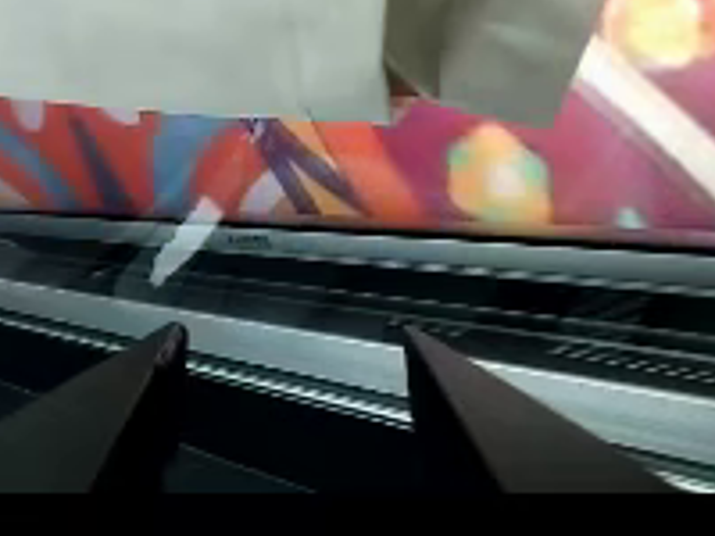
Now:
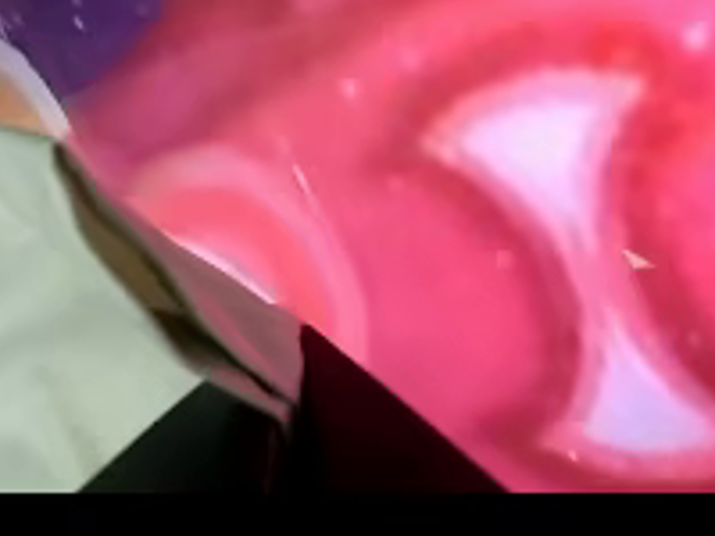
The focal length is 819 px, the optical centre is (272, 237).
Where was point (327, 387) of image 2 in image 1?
on the gripper
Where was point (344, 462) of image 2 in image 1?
on the gripper
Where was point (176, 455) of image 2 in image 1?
on the gripper
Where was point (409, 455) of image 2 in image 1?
on the gripper
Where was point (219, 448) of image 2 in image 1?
on the gripper
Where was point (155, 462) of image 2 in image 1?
on the gripper
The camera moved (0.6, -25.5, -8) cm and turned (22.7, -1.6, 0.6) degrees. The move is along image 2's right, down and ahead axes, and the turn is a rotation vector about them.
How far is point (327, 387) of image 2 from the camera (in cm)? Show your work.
Same point in image 1: it moves with the camera, so can't triangulate
Depth by eye ≈ 13.1 cm
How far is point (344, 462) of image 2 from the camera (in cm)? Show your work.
Same point in image 1: it moves with the camera, so can't triangulate
Depth by eye ≈ 10.6 cm
